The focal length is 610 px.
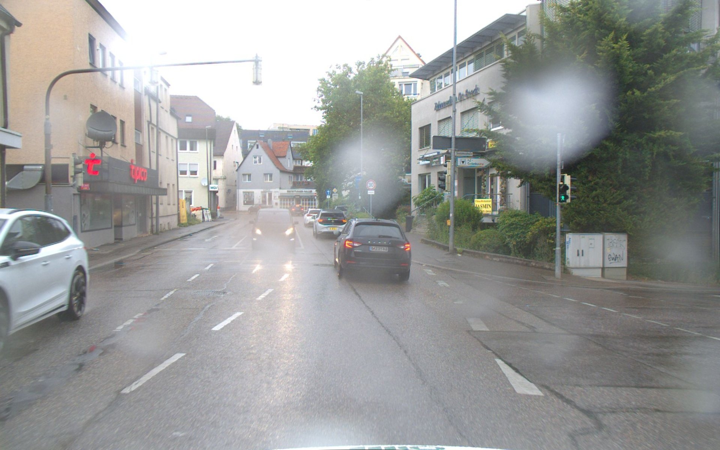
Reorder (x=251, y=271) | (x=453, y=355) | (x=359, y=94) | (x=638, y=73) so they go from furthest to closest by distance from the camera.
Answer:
(x=359, y=94) → (x=638, y=73) → (x=251, y=271) → (x=453, y=355)

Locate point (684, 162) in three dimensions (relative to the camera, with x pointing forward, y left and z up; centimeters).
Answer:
(1992, -1048, 186)

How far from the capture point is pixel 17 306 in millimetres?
6894

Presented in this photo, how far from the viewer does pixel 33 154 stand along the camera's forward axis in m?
22.4

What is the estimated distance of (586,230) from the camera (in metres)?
21.2

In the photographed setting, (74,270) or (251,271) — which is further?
(251,271)

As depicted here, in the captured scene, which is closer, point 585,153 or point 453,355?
point 453,355

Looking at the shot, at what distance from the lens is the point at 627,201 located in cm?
2032

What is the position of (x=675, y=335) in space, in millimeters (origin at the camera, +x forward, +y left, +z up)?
(9228, -4712, -1650)

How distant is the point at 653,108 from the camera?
747 inches

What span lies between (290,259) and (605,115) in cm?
1158

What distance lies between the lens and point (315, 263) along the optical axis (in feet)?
60.8

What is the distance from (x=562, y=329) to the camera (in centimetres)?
925

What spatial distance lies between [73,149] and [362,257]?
1430cm

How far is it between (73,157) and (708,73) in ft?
69.1

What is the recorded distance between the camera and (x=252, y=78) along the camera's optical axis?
1985 cm

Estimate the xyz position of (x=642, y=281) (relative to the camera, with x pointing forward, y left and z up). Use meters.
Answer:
(19.54, -8.94, -1.85)

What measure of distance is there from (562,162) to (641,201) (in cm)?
299

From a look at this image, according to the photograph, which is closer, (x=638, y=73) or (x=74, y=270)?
(x=74, y=270)

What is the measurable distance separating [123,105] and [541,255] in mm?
20588

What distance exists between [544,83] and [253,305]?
573 inches

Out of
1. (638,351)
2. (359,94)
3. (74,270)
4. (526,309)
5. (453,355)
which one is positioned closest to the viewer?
(453,355)

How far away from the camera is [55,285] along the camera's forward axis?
811 centimetres
